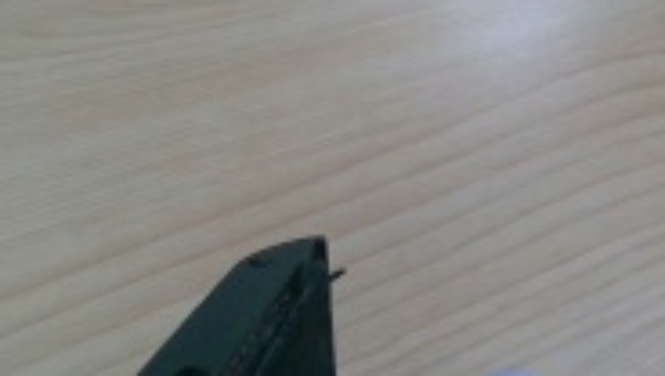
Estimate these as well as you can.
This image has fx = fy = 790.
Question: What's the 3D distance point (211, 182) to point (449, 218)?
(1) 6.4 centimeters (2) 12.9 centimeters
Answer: 1

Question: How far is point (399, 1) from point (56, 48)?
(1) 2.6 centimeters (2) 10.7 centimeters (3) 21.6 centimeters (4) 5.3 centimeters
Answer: 2

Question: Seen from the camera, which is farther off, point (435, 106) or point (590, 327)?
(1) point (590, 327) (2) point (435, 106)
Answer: 2

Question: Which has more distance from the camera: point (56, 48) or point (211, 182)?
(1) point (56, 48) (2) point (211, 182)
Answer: 1

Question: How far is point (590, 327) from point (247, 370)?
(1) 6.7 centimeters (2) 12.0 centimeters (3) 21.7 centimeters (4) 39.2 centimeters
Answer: 2

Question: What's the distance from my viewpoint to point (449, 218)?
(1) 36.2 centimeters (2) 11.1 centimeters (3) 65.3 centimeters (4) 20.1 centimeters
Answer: 4

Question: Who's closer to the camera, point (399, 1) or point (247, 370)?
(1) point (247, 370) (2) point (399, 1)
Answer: 1

